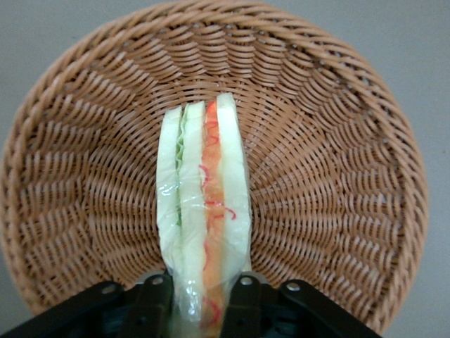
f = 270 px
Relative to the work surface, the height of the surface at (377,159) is 0.045 m.
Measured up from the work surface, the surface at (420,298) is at 0.000 m.
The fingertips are 0.080 m off the work surface.
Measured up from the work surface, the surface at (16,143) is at 0.054 m.
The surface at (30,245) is 0.047 m above the work surface.
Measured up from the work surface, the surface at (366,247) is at 0.037 m.
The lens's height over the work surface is 0.232 m.
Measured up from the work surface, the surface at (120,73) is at 0.038 m.
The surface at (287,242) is 0.016 m above the work surface.
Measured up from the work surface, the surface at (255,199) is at 0.016 m.
